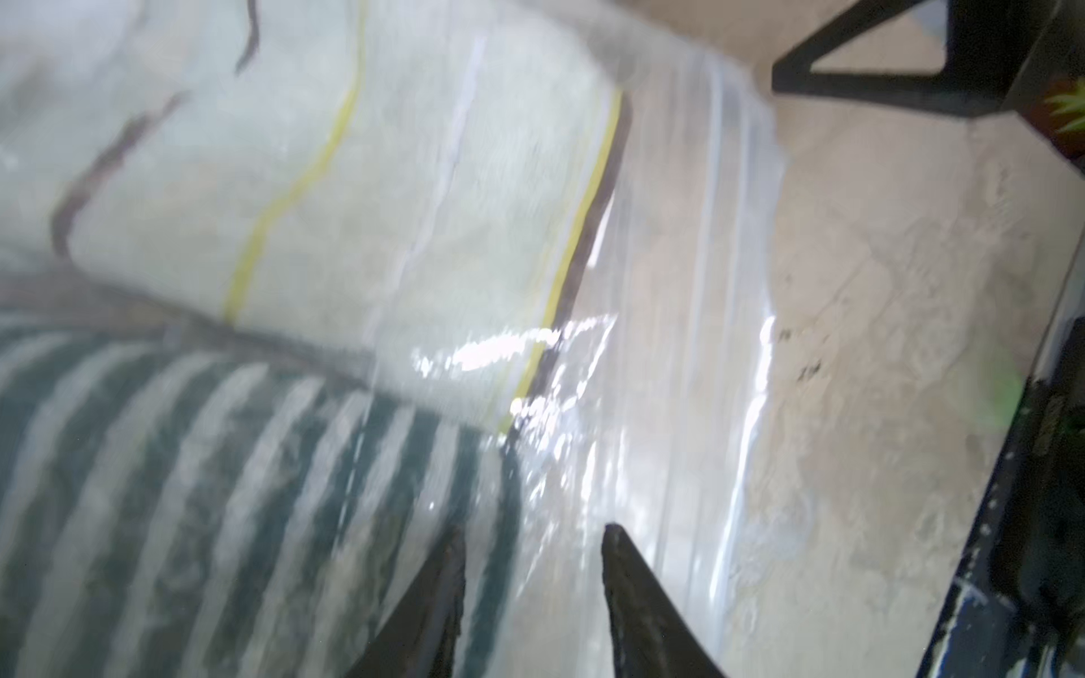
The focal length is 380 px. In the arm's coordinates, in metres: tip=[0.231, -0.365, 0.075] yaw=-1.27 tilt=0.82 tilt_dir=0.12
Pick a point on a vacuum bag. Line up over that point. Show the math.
Vacuum bag: at (693, 293)
Going straight down, the gripper lands at: (510, 519)
Gap right in the picture ~ 0.095 m
Gap up in the picture ~ 0.100 m
Picture right, in the arm's axes = (cos(yaw), sin(yaw)) = (cos(-1.27), sin(-1.27)) = (0.296, -0.955)
Picture up, in the arm's axes = (-sin(yaw), cos(yaw)) = (0.955, 0.296)
Move = gap right * picture right + gap up * picture up = 0.095 * (0.296, -0.955) + 0.100 * (0.955, 0.296) = (0.124, -0.061) m
Goal = tip + move = (0.231, -0.365) + (0.124, -0.061) = (0.355, -0.426) m
Distance to move = sqrt(0.124**2 + (-0.061)**2) = 0.138 m
Lined up before the move (within 0.02 m)? 0.138 >= 0.02, so no
